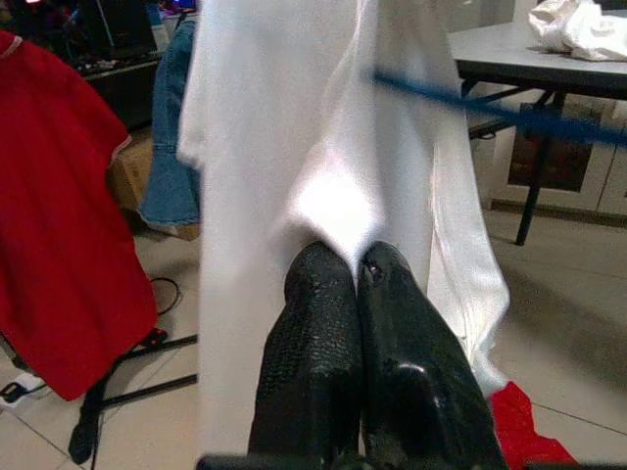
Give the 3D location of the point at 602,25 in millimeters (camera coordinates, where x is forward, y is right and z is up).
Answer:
(501, 359, 267)

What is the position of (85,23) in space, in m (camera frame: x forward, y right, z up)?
(1.054, -0.619, 0.570)

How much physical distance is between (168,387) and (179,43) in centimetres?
74.4

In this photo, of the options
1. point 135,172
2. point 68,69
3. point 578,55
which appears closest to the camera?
point 578,55

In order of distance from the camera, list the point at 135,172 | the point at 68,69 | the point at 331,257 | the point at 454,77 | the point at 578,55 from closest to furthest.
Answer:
the point at 331,257, the point at 454,77, the point at 578,55, the point at 68,69, the point at 135,172

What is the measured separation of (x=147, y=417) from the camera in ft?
2.90

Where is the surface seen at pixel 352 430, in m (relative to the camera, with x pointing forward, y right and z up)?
(0.061, 0.005, -0.029)

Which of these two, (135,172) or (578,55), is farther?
(135,172)

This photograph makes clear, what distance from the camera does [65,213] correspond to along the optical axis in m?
0.81

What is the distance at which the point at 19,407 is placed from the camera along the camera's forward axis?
0.92 metres

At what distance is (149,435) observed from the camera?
2.786 feet

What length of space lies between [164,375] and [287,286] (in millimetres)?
1036

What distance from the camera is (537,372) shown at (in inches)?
34.79

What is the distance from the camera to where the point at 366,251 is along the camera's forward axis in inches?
3.11

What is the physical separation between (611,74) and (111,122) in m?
0.87

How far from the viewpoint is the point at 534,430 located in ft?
2.58

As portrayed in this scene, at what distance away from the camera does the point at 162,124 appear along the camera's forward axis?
25.01 inches

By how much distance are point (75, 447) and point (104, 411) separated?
0.316ft

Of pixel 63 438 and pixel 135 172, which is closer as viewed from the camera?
pixel 63 438

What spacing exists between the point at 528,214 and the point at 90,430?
128.6 centimetres

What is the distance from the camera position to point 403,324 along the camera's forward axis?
0.06 meters

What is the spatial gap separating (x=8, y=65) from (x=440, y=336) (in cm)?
91.3

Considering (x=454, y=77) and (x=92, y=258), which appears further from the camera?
(x=92, y=258)
